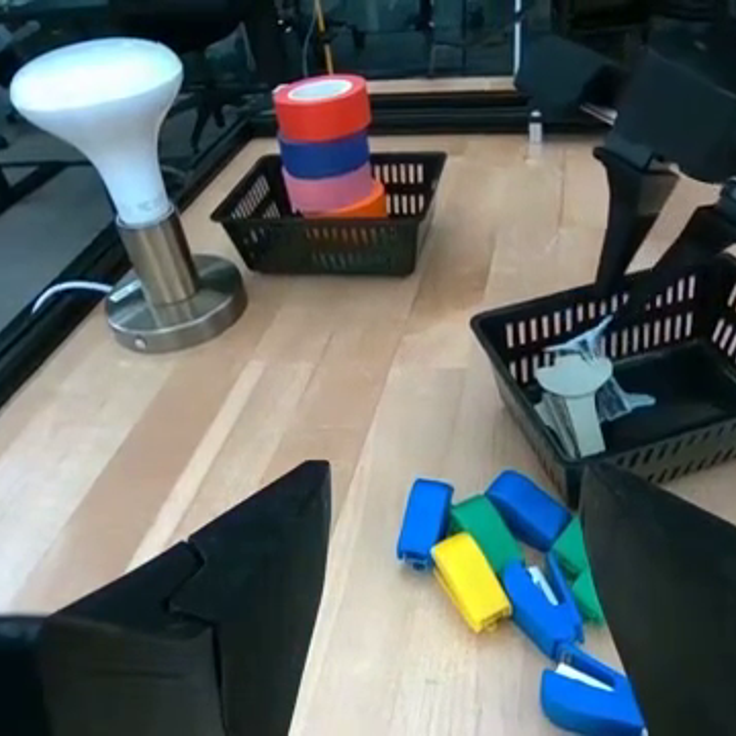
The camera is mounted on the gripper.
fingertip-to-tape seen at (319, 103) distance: 15 inches
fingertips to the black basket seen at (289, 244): 16 inches
